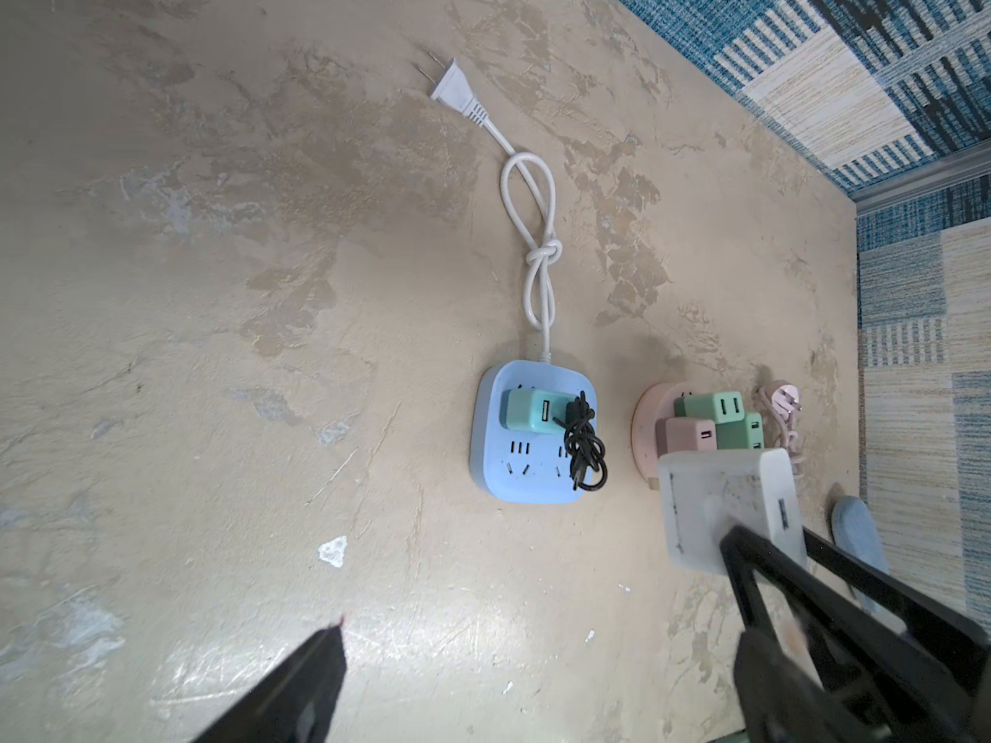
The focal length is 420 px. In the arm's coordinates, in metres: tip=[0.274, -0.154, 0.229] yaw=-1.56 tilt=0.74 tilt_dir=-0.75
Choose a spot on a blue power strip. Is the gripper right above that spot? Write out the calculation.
Blue power strip: pixel (516, 460)
Going straight down, the gripper lands at: (370, 453)
Gap right in the picture ≈ 0.099 m
Gap up in the picture ≈ -0.010 m
Picture right, in the arm's axes = (cos(yaw), sin(yaw)) = (cos(-1.56), sin(-1.56)) = (0.011, -1.000)
Picture up, in the arm's axes = (-sin(yaw), cos(yaw)) = (1.000, 0.011)
Move = gap right × picture right + gap up × picture up = 0.099 × (0.011, -1.000) + (-0.010) × (1.000, 0.011) = (-0.009, -0.099) m
New position = tip + move = (0.274, -0.154) + (-0.009, -0.099) = (0.265, -0.253) m
Length of the move = √((-0.009)² + (-0.099)²) = 0.099 m
Lined up (within 0.02 m)? 0.099 ≥ 0.02, so no
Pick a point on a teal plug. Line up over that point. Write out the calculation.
Teal plug: pixel (533, 408)
Going straight down, the gripper lands at: (370, 453)
Gap right in the picture ≈ 0.102 m
Gap up in the picture ≈ 0.027 m
Picture right, in the arm's axes = (cos(yaw), sin(yaw)) = (cos(-1.56), sin(-1.56)) = (0.011, -1.000)
Picture up, in the arm's axes = (-sin(yaw), cos(yaw)) = (1.000, 0.011)
Move = gap right × picture right + gap up × picture up = 0.102 × (0.011, -1.000) + 0.027 × (1.000, 0.011) = (0.028, -0.102) m
New position = tip + move = (0.274, -0.154) + (0.028, -0.102) = (0.302, -0.256) m
Length of the move = √(0.028² + (-0.102)²) = 0.106 m
Lined up to begin with (within 0.02 m)? 0.106 ≥ 0.02, so no
